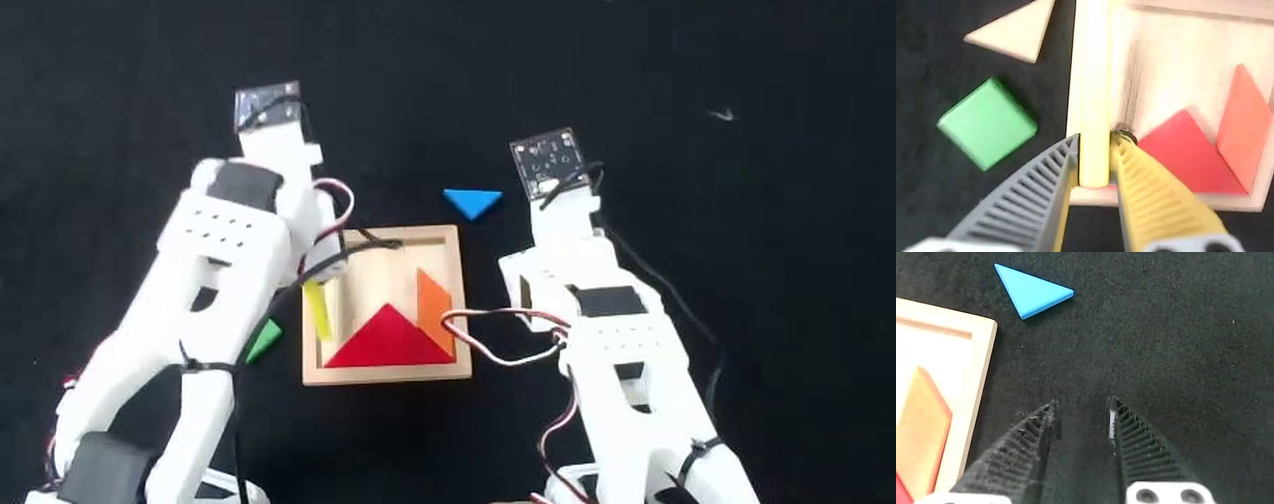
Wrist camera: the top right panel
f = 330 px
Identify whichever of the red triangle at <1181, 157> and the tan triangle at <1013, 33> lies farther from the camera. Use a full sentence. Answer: Of the red triangle at <1181, 157> and the tan triangle at <1013, 33>, the one with the larger depth is the red triangle.
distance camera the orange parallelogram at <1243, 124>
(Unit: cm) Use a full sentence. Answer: The orange parallelogram at <1243, 124> sits 18.2 cm from the camera.
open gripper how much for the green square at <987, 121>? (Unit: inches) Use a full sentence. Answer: The green square at <987, 121> measures 1.5 in across.
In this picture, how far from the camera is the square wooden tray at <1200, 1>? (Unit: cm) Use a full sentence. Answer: The distance from the camera to the square wooden tray at <1200, 1> is 16.1 cm.
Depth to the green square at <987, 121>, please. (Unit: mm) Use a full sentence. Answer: Along the camera's viewing axis, the green square at <987, 121> is 172 mm out.
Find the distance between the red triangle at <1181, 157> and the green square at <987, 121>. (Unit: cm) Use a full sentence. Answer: The red triangle at <1181, 157> and the green square at <987, 121> are 10.6 cm apart.
